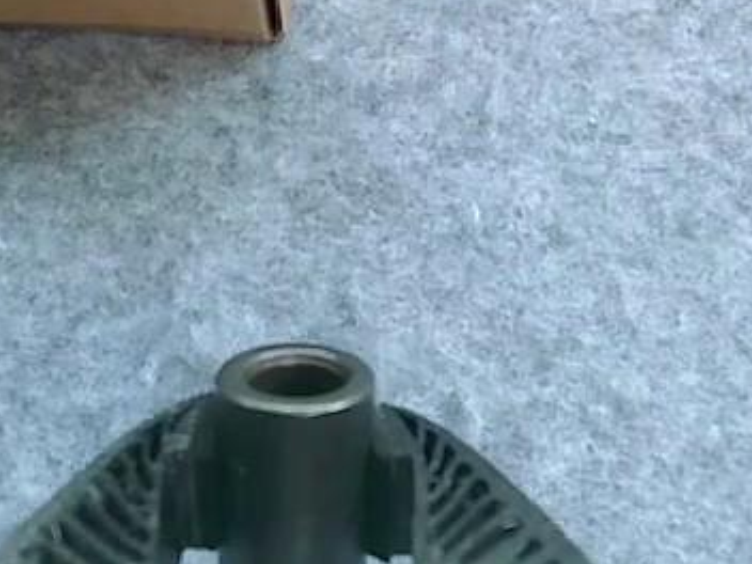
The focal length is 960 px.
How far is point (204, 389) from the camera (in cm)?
18.9
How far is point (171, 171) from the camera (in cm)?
20.6
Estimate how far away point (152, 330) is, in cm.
19.5
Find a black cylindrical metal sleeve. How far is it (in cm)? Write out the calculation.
Location: (291, 409)
Edges: (223, 507), (362, 507)
Span in the image = 362 - 223 = 139 px
Physical span ~ 1.6 cm
Distance from the camera = focal length * physical span / span in the image = 960 * 1.6 / 139 = 11.1 cm
